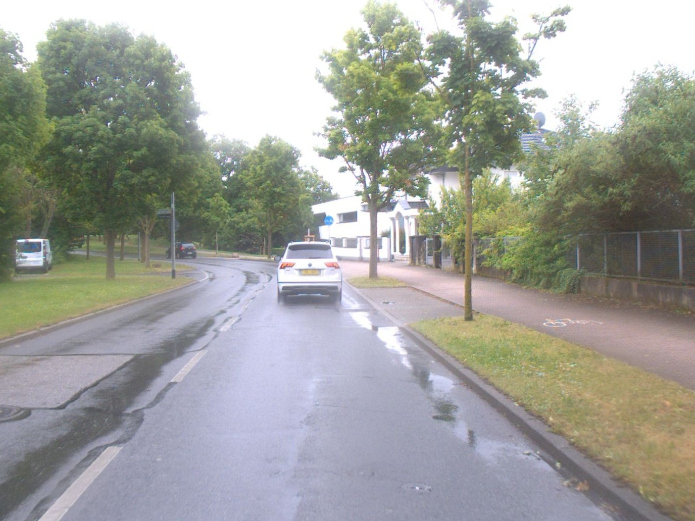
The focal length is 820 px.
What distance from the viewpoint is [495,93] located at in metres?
14.6

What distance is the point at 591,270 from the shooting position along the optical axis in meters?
22.0

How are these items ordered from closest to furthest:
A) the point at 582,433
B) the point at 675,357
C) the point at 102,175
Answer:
1. the point at 582,433
2. the point at 675,357
3. the point at 102,175

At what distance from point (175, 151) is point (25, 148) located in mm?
13526

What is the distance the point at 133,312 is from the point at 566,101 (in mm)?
13636

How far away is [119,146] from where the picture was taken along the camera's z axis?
3152cm

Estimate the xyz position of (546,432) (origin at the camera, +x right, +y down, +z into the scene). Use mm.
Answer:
(1636, 1354, 6810)

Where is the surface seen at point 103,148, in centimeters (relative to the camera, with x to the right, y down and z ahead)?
(-930, -405, 3070)

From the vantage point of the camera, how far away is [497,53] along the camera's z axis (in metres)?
13.9

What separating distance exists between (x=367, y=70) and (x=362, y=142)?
8.36 feet

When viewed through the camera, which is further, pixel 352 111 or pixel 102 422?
pixel 352 111

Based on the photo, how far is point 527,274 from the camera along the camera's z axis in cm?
2648

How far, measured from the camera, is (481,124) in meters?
13.9

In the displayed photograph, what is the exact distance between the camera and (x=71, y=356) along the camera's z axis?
1222 cm

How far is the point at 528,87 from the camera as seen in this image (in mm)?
14834

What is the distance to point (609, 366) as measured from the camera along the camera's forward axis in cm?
994

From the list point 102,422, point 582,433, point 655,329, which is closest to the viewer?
point 582,433

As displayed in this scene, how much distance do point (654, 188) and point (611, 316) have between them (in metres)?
2.56

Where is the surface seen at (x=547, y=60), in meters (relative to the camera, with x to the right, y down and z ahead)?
(3.58, -3.43, 14.71)

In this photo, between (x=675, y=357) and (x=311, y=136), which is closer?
(x=675, y=357)

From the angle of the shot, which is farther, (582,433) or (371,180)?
(371,180)

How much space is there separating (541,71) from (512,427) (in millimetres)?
8781

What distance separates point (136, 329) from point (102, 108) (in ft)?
76.7
